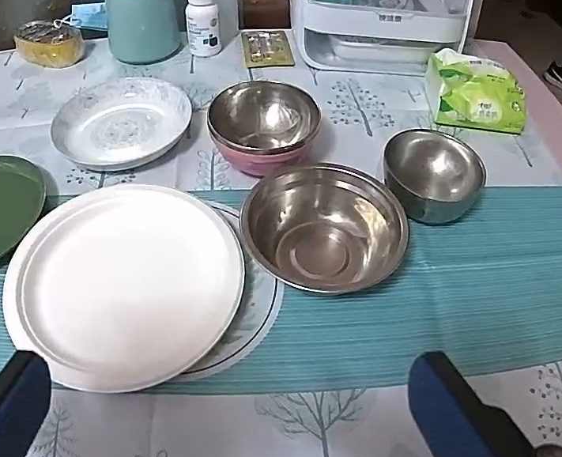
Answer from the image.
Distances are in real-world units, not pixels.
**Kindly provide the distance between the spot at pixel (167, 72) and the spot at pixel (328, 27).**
approximately 24.2 cm

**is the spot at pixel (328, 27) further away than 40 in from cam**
no

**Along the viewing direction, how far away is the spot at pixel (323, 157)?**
approximately 55.3 cm

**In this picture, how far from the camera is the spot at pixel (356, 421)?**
approximately 35.8 cm

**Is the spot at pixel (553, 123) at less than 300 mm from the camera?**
no

